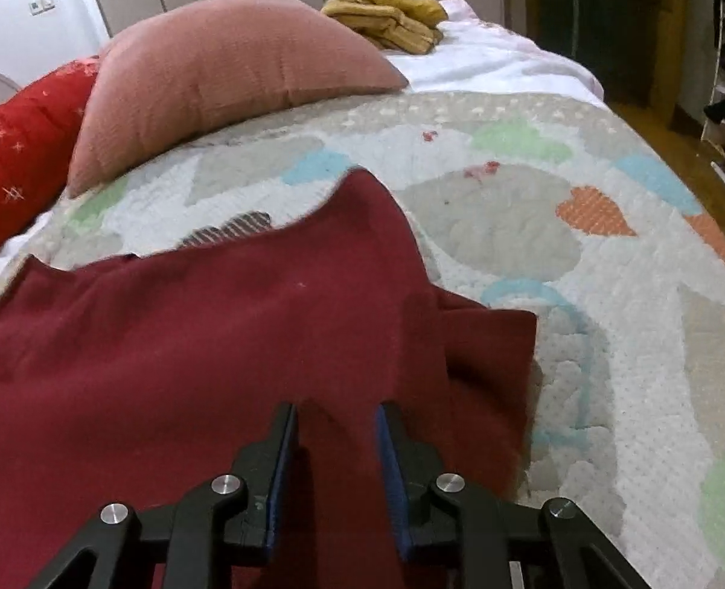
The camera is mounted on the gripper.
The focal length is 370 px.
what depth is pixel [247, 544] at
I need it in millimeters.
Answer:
Depth: 59 millimeters.
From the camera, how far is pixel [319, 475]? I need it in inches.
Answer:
Its depth is about 4.7 inches.
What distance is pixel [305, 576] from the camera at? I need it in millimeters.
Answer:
96 millimeters from the camera.
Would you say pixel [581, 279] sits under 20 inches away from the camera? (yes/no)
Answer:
Yes
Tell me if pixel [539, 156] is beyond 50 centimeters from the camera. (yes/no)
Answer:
No
